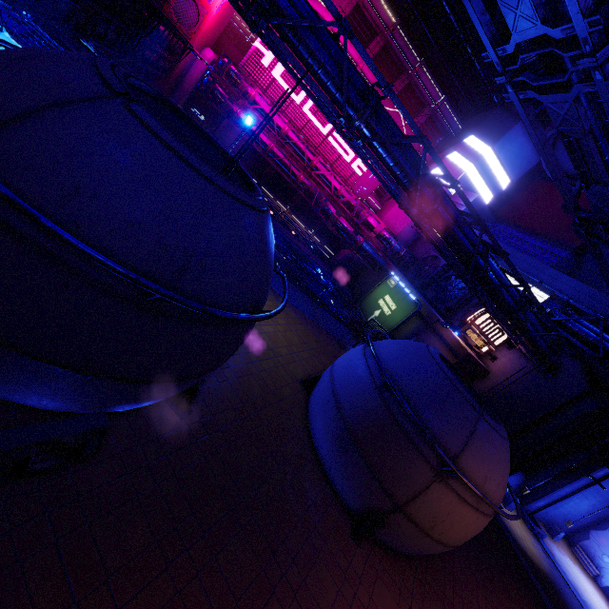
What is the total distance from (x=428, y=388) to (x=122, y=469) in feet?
27.8

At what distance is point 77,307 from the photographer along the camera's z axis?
4.34 metres

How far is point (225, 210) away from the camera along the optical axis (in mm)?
5504

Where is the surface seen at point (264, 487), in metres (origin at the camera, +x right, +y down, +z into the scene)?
(-1.07, 4.86, 8.08)

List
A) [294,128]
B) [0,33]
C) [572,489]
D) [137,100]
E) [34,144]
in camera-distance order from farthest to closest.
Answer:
[294,128] → [572,489] → [0,33] → [137,100] → [34,144]

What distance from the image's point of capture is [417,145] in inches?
1571

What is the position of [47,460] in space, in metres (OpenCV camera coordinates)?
(-4.15, 2.51, 4.91)

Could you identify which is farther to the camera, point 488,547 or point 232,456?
point 488,547

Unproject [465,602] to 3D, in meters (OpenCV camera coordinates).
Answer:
(5.86, 10.84, 11.06)

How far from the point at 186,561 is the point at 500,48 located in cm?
1197

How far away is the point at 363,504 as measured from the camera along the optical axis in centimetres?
943

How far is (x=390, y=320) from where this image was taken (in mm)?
30266

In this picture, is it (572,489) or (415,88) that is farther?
(415,88)

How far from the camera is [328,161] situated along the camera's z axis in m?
39.8

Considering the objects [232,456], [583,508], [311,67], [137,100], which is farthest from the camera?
[583,508]

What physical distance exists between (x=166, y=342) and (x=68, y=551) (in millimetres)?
3403

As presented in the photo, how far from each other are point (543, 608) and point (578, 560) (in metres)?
19.3

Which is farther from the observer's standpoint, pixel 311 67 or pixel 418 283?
pixel 418 283

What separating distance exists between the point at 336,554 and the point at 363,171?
41.5 m

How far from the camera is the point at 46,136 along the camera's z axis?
13.4ft

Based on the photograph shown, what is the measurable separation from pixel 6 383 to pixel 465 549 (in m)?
18.0

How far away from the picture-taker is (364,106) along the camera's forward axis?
38.5ft

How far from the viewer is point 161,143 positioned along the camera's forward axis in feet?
15.8
